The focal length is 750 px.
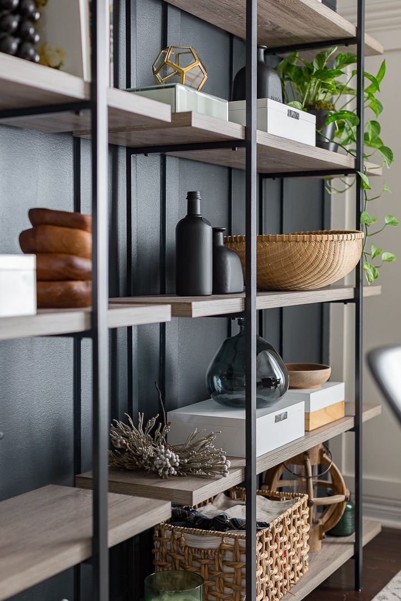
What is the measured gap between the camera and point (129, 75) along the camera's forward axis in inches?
74.9

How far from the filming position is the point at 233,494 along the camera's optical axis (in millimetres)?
2322

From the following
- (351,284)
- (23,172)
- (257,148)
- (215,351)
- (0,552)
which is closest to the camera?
(0,552)

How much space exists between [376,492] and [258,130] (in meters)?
1.93

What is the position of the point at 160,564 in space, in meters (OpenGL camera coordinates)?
(-0.11, -0.70, -1.99)

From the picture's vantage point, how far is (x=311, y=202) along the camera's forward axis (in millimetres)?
3131

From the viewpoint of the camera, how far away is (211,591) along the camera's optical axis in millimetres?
1934

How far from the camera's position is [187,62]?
2141 mm

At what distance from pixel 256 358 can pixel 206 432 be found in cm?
24

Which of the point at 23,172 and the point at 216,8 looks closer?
the point at 23,172

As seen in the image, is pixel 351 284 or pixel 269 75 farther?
pixel 351 284

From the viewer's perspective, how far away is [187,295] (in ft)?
5.92

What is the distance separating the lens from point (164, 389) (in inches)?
83.5

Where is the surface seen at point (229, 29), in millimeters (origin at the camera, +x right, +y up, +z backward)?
(92, 851, -2346)

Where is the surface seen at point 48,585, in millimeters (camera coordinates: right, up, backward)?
(-349, -654, -1715)

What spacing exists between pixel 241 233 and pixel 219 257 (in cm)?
71

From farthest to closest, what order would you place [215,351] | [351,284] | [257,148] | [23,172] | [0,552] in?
1. [351,284]
2. [215,351]
3. [257,148]
4. [23,172]
5. [0,552]

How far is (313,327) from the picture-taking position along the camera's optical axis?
3.20 metres

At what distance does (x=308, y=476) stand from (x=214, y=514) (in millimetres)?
438

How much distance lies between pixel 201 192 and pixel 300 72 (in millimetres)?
621

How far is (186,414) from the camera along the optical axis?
78.8 inches

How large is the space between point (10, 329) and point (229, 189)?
1.49 meters
